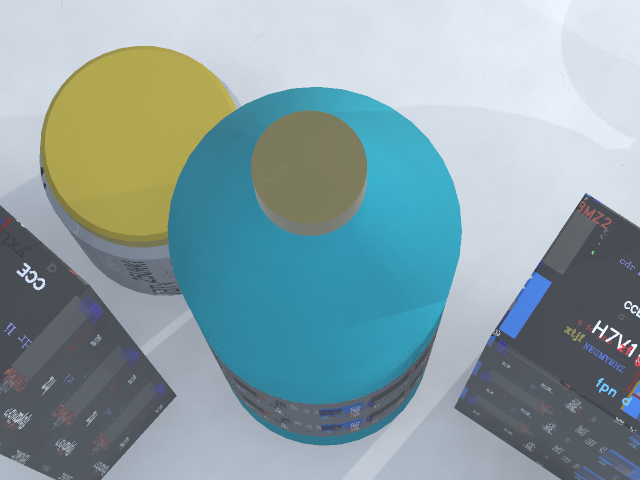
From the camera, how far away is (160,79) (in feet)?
2.284

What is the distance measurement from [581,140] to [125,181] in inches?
8.50

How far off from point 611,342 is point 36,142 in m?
0.319

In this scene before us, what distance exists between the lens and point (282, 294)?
1.704 ft

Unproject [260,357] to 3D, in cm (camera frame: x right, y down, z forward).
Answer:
(-1.7, 3.4, 54.5)

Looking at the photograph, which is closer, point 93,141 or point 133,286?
point 93,141

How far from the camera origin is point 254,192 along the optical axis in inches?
19.53

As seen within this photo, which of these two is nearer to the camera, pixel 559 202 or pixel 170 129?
pixel 170 129

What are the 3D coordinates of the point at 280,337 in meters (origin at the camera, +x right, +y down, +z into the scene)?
(-0.011, 0.028, 0.535)

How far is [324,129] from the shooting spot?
18.93 inches

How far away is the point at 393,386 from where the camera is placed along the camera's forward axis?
642mm

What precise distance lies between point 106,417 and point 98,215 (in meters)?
0.074

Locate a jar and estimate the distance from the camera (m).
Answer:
[127, 156], 0.690 m

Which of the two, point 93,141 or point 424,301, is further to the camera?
point 93,141

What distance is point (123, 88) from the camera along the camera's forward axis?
0.696 m

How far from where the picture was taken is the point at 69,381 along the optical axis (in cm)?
58.6

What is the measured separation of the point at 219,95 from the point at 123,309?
0.133m

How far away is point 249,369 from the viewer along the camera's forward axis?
57.5cm
